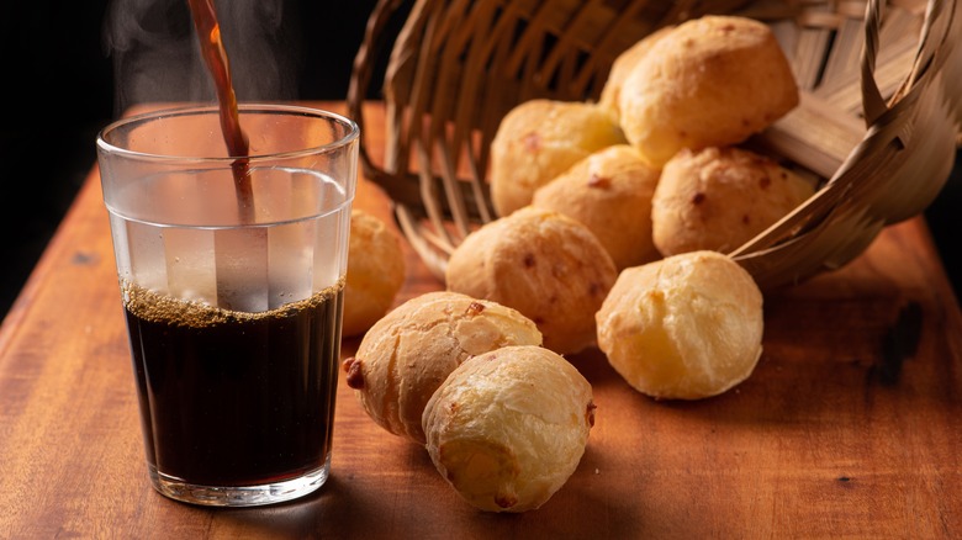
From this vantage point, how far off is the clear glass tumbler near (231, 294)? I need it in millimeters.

437 mm

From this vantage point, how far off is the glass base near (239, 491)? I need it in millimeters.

452 mm

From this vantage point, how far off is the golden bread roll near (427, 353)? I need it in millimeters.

464 mm

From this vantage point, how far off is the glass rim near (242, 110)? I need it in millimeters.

469 mm

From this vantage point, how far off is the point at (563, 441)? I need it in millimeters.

438 mm

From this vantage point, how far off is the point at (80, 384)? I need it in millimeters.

522 mm

